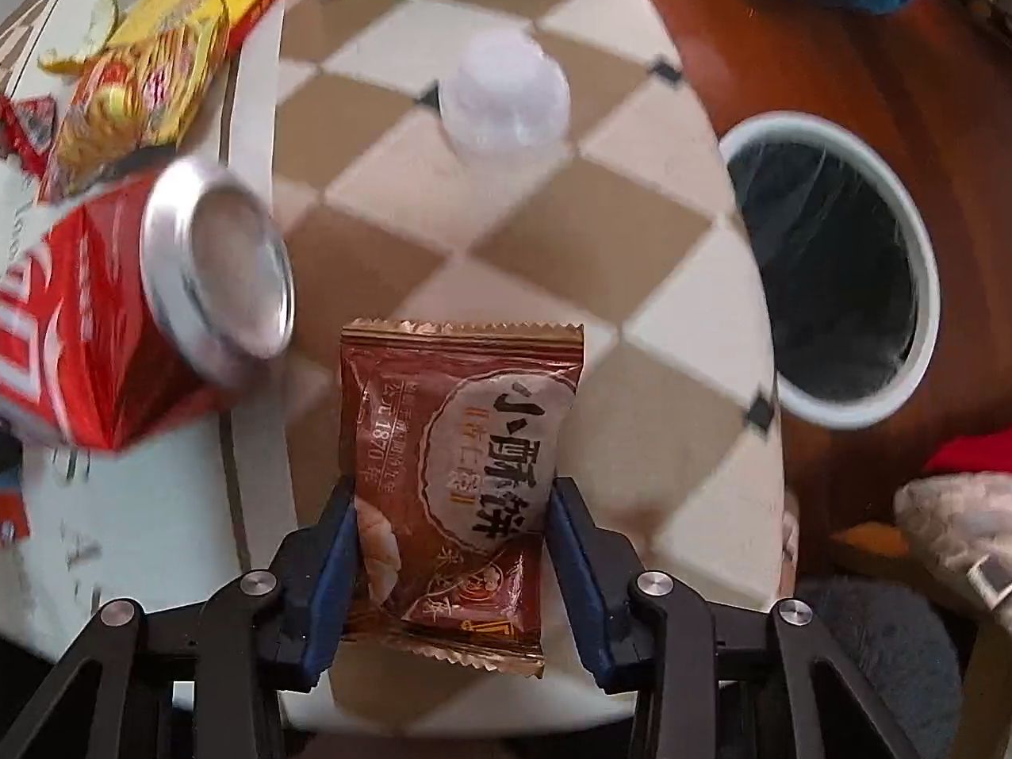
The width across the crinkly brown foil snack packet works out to 4cm.
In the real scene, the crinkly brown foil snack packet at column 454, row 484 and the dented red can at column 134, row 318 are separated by 8cm, point to point.
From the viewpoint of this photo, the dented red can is 10cm away.
